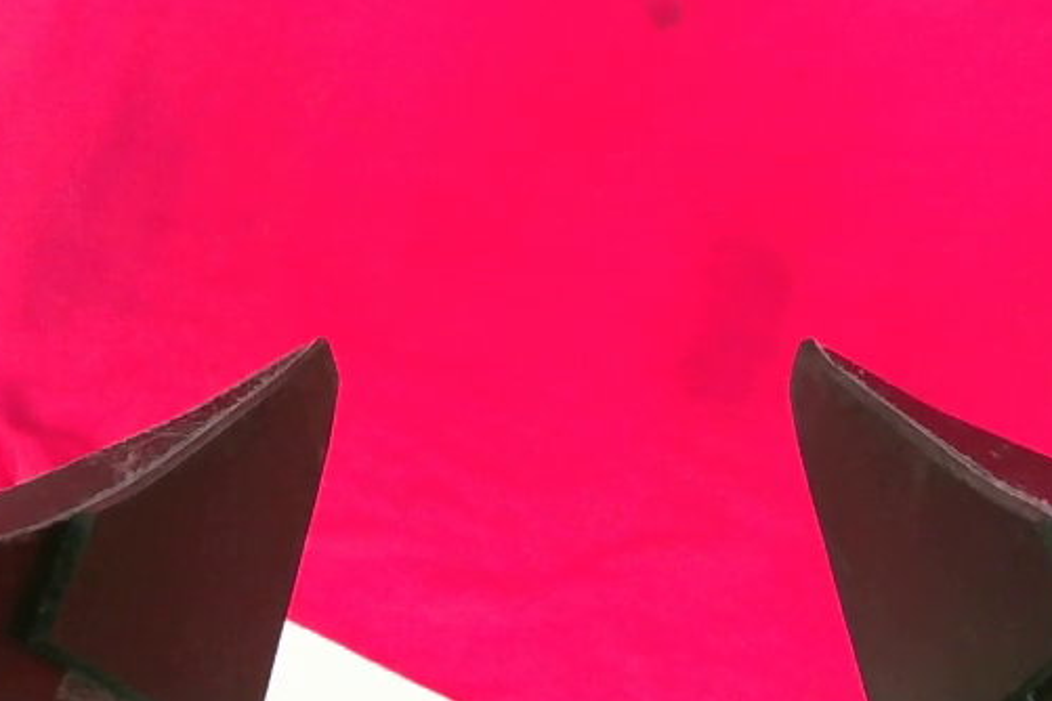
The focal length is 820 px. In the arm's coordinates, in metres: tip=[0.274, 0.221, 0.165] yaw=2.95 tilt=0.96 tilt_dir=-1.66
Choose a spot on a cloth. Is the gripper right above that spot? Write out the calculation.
Cloth: pixel (565, 82)
Spot straight below the gripper: (626, 346)
Offset right in the picture ≈ -0.022 m
Offset up in the picture ≈ 0.100 m
Picture right, in the arm's axes = (cos(yaw), sin(yaw)) = (cos(2.95), sin(2.95)) = (-0.982, 0.190)
Picture up, in the arm's axes = (-sin(yaw), cos(yaw)) = (-0.190, -0.982)
Move = offset right * picture right + offset up * picture up = -0.022 * (-0.982, 0.190) + 0.100 * (-0.190, -0.982) = (0.003, -0.102) m
Target = tip + move = (0.274, 0.221) + (0.003, -0.102) = (0.277, 0.119) m
Length of the move = sqrt(0.003^2 + (-0.102)^2) = 0.102 m
Lined up (within 0.02 m)? 0.102 >= 0.02, so no
